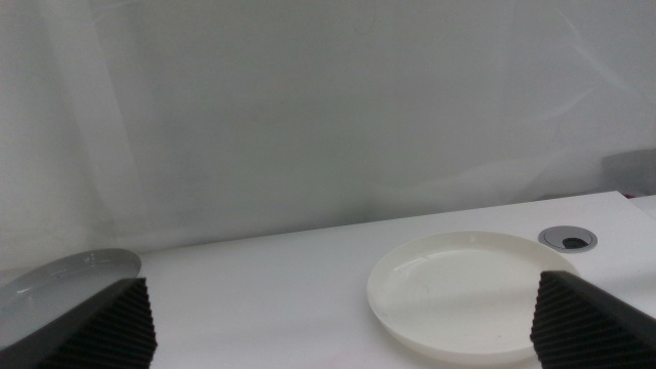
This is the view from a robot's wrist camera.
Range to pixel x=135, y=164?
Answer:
59.1 cm
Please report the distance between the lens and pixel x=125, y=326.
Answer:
10.2 cm
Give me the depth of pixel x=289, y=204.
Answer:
62.2 cm
